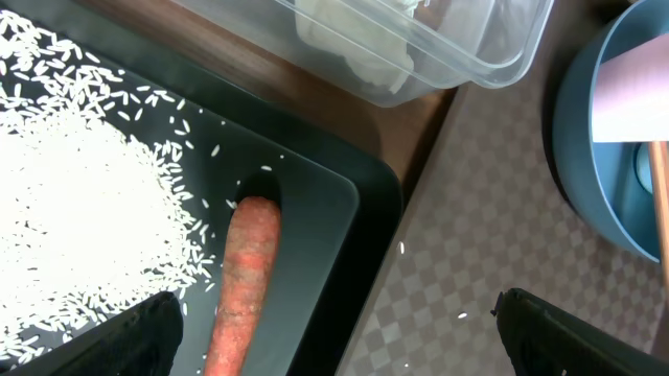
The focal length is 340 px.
(1) Pixel 511,161 vs pixel 284,234: is the first one nearer the camera?
Solution: Nope.
(2) Depth-wise, which is further back, pixel 160,235 or pixel 488,285?
Solution: pixel 488,285
(3) How far is pixel 488,285 away from pixel 312,96, in m? Leave out the unit.
Solution: 0.184
(4) From where this photo was taken, how far away is pixel 78,81, in m? Leave out the unit.
Solution: 0.172
(5) What's the depth to pixel 246,206, in m? Leave out the unit.
Solution: 0.177
(6) Tell me how far into the scene pixel 312,96 sits, measured from the camera. Answer in m. Leave out the unit.
Solution: 0.212
(7) How far apart, point to point, are pixel 78,81 and pixel 284,234, in m? Leave out the unit.
Solution: 0.134
